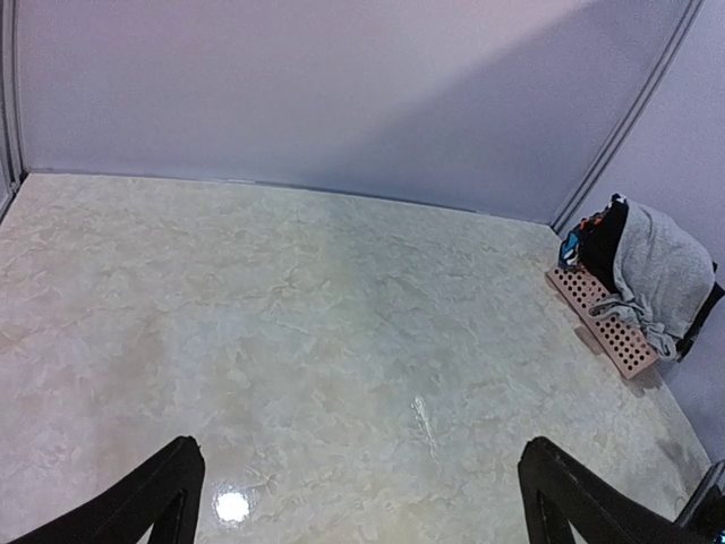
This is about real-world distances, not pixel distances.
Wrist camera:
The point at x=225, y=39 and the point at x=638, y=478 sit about 0.84 m from each other.
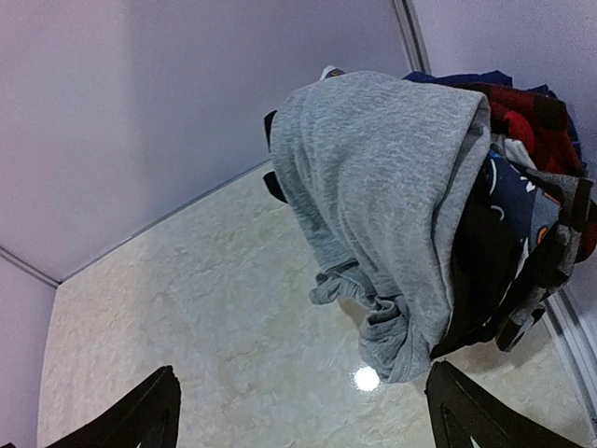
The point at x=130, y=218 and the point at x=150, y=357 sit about 0.36 m from each other.
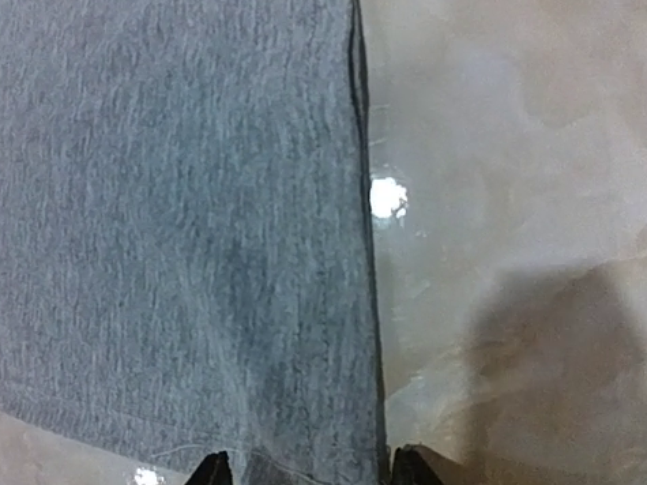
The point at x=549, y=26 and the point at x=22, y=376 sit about 0.19 m from each other.
